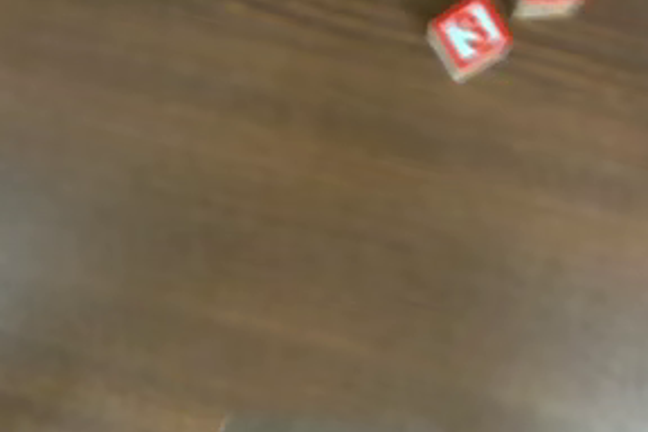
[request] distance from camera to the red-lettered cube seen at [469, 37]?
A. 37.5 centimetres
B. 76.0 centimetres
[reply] A
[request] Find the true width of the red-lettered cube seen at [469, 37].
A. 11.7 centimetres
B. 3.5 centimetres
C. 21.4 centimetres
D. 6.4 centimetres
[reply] B
